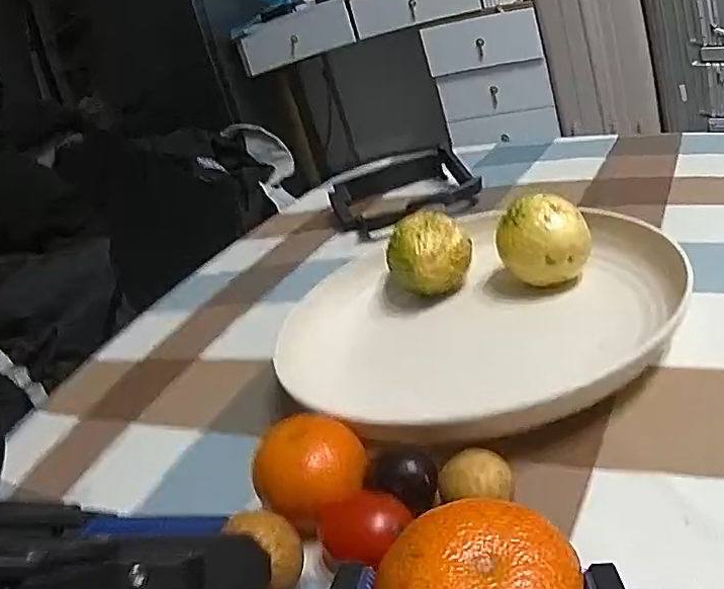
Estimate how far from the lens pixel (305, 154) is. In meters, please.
2.382 m from the camera.
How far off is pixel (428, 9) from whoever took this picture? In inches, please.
It's roughly 68.6 in from the lens.
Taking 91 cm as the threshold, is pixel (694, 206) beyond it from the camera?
No
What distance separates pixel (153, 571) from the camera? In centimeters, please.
I'd estimate 14.1 cm.
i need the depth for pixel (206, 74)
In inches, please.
I'd say 81.8 in.
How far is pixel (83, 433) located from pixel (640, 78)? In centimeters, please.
Around 169.1 cm, point to point.
